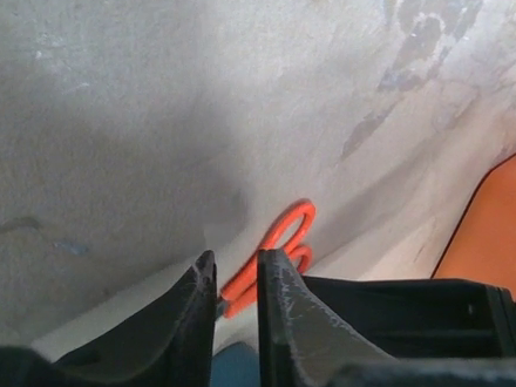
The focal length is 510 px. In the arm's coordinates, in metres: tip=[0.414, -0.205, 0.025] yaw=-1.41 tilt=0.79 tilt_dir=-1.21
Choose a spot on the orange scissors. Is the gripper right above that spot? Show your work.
Orange scissors: pixel (238, 293)
Spot straight below the gripper: (215, 235)
Offset right in the picture ≈ 0.009 m
Offset up in the picture ≈ -0.038 m
Picture right, in the arm's axes = (cos(yaw), sin(yaw)) = (cos(-1.41), sin(-1.41)) = (0.160, -0.987)
Picture up, in the arm's axes = (-sin(yaw), cos(yaw)) = (0.987, 0.160)
Move = offset right × picture right + offset up × picture up = 0.009 × (0.160, -0.987) + (-0.038) × (0.987, 0.160) = (-0.036, -0.015) m
New position = tip + move = (0.414, -0.205) + (-0.036, -0.015) = (0.378, -0.220) m
Distance to move = √((-0.036)² + (-0.015)²) = 0.039 m
Lined up (within 0.02 m)? 0.039 ≥ 0.02, so no
